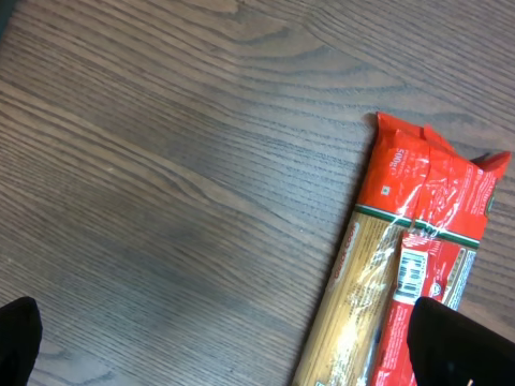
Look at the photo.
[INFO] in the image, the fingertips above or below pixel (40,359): above
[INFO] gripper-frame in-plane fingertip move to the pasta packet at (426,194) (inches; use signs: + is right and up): [5.1, -0.9]
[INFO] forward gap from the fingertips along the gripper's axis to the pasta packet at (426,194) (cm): 12.3
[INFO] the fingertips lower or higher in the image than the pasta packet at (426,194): lower
